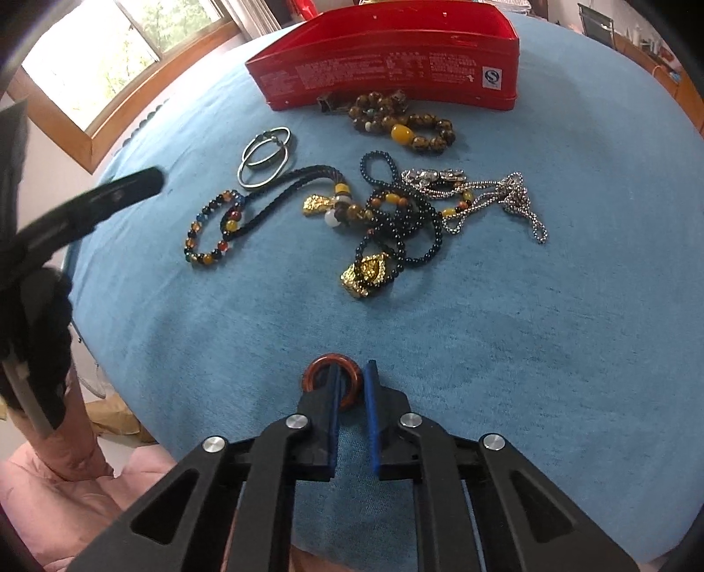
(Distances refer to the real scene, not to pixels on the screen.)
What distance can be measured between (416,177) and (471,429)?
14.4 centimetres

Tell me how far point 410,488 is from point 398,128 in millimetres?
213

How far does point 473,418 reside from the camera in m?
0.106

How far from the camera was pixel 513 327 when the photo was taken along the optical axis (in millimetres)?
113

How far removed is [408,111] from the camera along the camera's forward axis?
17.7cm

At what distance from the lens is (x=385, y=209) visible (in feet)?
0.482

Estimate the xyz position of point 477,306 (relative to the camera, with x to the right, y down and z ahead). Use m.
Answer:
(0.061, 0.003, 0.122)

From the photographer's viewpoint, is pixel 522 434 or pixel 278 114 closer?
pixel 522 434

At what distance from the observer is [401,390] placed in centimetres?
12.0

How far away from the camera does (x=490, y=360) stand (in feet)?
0.368

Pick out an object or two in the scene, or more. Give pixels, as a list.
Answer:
- silver chain [497,196]
- small brown-red ring [324,368]
- brown bead bracelet [409,123]
- multicoloured bead bracelet [211,233]

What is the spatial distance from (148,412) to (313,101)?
314 millimetres

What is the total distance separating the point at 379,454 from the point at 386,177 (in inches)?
6.07

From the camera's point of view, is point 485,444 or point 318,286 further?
point 318,286

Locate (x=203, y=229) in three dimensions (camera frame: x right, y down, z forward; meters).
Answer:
(-0.123, -0.059, 0.196)

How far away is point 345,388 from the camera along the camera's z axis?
123mm

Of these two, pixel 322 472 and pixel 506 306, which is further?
pixel 506 306

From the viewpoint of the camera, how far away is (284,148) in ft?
0.640
